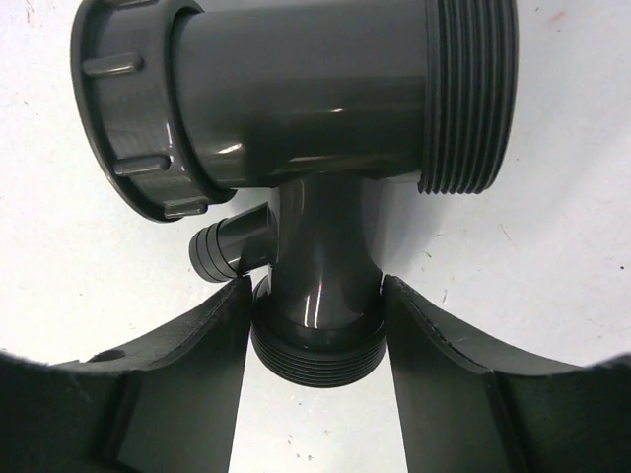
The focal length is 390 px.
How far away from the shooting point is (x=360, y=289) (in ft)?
0.422

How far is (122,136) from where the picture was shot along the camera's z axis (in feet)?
0.313

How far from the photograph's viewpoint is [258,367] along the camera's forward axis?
0.752 ft

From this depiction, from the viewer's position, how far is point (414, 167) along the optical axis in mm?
99

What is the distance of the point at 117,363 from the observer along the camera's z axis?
0.220 feet

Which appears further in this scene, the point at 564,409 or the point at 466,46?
the point at 466,46

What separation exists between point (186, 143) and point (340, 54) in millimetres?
43

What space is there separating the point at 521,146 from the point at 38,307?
0.899ft

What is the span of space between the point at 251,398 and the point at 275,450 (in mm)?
56

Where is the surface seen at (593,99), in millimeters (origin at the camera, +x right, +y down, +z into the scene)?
(106, -52, 144)

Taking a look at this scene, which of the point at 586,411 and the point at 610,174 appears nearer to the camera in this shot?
the point at 586,411

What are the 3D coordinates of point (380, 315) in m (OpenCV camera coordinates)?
(0.023, 0.030, 0.139)

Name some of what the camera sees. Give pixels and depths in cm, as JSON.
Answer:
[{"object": "small barbed port", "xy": [225, 246], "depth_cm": 13.5}, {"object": "threaded stem", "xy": [317, 340], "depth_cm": 12.9}]

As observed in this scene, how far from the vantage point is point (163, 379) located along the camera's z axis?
6.4 cm

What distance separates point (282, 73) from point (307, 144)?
0.017 meters

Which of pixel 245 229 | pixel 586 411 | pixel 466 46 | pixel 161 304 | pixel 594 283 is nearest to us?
pixel 586 411

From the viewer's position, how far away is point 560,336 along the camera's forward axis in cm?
19.6

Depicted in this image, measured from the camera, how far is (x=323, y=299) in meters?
0.125
